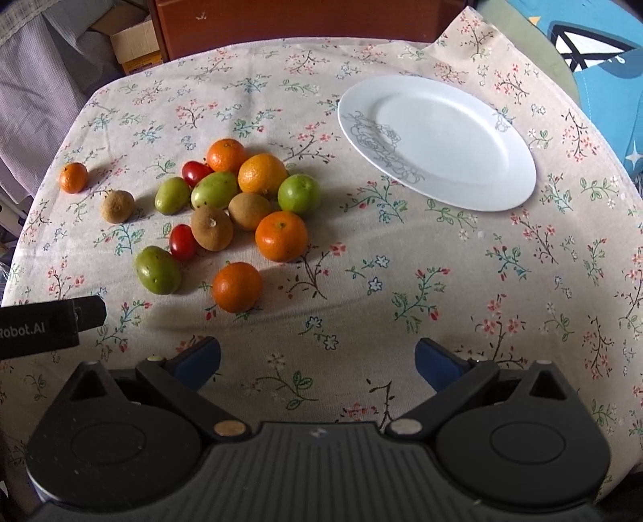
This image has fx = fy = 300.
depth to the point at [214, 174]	0.200 metres
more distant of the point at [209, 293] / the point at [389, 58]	the point at [389, 58]
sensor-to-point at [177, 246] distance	0.183 metres
